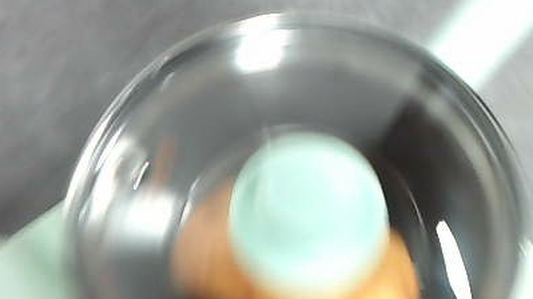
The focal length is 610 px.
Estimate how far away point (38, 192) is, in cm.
34.8
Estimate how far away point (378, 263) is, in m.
0.22
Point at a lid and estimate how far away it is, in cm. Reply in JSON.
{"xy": [294, 216], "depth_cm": 16.9}
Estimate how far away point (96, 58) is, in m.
0.37
